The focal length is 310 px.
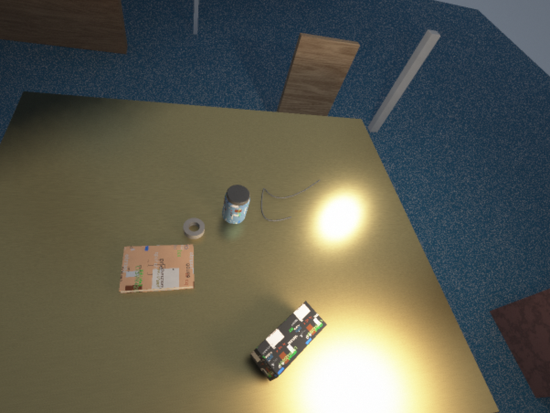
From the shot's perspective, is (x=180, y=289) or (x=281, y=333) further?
(x=180, y=289)

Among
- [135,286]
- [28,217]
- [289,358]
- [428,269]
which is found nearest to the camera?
[289,358]

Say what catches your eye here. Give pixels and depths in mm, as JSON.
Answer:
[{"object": "jar", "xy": [236, 204], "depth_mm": 861}, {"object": "box", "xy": [288, 341], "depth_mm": 709}, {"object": "book", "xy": [157, 268], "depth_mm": 798}]

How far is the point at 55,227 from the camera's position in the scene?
0.81m

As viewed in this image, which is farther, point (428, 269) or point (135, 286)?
point (428, 269)

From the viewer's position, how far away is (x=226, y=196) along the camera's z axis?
880 mm

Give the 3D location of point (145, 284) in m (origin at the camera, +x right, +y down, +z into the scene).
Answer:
(-0.322, 0.194, 0.768)

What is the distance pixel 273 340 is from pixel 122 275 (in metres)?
0.40

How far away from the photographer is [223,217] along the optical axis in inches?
36.95

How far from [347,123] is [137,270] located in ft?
3.41

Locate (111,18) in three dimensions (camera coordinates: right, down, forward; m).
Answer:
(-1.152, -1.326, 2.172)

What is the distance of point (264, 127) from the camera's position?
1232mm

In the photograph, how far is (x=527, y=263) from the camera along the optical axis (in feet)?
7.00

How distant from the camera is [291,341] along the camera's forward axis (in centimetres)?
71.0

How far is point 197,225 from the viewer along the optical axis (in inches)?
35.66

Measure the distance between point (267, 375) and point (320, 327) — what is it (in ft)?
0.54

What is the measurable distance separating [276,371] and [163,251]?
41.2 cm

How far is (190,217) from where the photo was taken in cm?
92.4
